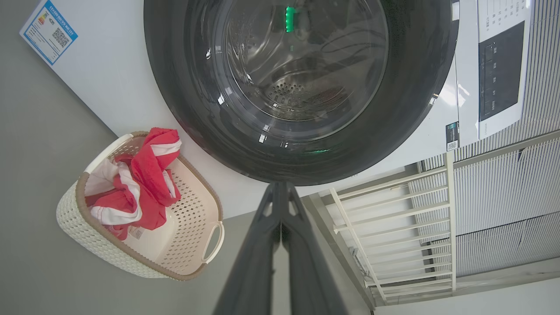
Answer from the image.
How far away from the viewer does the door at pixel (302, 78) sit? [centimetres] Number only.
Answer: 42.2
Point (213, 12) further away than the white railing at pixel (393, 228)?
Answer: no
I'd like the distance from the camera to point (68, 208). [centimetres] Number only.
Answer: 31.8
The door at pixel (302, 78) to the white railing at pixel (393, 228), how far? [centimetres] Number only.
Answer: 191.5
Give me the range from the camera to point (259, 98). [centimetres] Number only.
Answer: 44.9
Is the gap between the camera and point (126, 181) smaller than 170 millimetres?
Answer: no
